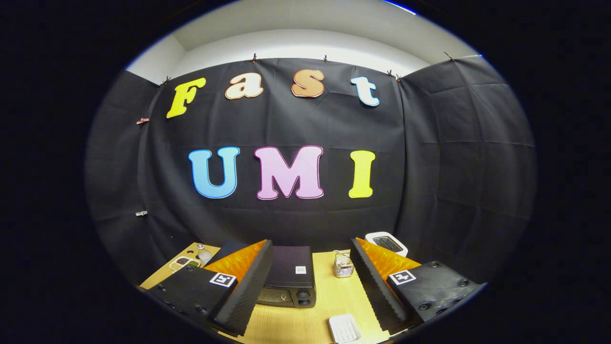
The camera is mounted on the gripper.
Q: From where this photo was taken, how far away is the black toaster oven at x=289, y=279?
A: 31.9 cm
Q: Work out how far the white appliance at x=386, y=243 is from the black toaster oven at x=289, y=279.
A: 39.7 cm
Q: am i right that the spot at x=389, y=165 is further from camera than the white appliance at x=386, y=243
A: yes
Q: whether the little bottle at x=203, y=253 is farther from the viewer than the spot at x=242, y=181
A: no
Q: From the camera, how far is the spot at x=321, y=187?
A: 82.4 cm
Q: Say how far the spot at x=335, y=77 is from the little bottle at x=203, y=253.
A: 131.2 cm
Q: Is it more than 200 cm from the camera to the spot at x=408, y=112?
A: no
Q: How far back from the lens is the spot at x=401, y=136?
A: 88.9 cm
